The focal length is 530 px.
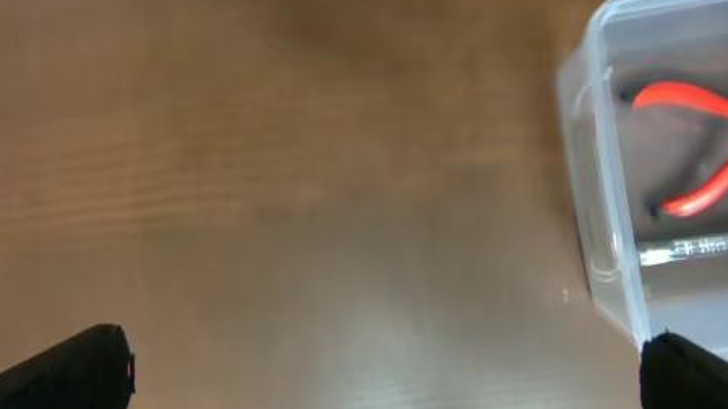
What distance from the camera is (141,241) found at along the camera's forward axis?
361mm

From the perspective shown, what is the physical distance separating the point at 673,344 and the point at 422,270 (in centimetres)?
26.3

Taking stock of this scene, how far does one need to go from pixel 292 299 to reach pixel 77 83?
208mm

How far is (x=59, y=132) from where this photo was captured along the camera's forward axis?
1.195ft

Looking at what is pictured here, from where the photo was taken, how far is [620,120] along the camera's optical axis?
0.334m

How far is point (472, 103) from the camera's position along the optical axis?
343 mm

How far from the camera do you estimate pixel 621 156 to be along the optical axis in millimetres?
334

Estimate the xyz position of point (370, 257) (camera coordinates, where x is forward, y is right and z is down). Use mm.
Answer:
(350, 5, 34)

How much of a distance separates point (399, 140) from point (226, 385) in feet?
0.648

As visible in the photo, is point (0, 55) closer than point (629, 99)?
No

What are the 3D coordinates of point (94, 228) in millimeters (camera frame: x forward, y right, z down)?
(363, -181, 15)

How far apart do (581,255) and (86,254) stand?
0.329 metres

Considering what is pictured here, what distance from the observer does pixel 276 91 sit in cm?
35.3

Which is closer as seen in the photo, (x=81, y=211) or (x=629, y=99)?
(x=629, y=99)

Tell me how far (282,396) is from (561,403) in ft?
0.594

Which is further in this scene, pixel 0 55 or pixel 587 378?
pixel 0 55

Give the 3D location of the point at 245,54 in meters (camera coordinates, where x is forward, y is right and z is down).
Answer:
(0.354, -0.080, -0.102)

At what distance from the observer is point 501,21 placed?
341mm

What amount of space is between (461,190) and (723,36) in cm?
19.9

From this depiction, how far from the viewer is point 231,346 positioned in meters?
0.357

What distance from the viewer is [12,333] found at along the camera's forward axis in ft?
1.208
